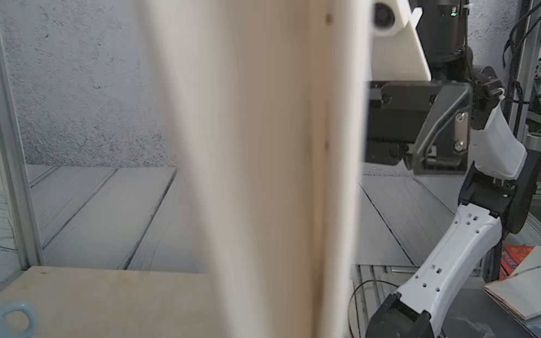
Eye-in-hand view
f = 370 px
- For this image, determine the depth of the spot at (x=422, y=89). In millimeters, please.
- 272 millimeters
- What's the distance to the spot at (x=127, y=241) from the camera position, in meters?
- 0.840 meters
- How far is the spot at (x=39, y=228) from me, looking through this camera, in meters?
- 0.856 meters
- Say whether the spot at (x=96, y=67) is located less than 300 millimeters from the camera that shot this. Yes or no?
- No
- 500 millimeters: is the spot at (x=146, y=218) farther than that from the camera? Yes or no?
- Yes
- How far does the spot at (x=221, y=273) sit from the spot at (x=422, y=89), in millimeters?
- 253 millimeters
